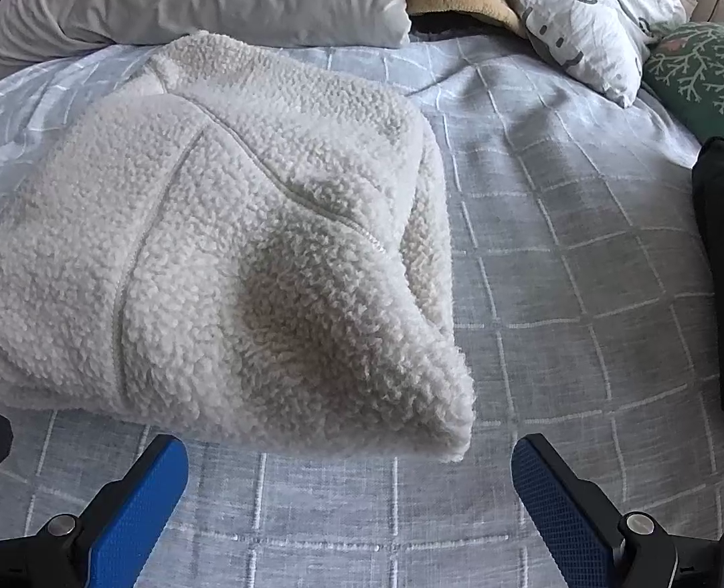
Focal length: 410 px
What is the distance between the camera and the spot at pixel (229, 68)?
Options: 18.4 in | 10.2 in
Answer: 10.2 in
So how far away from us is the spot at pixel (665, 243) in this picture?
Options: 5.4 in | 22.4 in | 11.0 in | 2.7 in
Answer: 11.0 in
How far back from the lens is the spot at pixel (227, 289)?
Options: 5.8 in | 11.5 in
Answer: 5.8 in
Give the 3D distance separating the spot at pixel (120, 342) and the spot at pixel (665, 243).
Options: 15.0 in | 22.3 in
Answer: 15.0 in
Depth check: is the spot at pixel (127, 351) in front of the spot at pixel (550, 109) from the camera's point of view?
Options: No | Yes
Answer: Yes
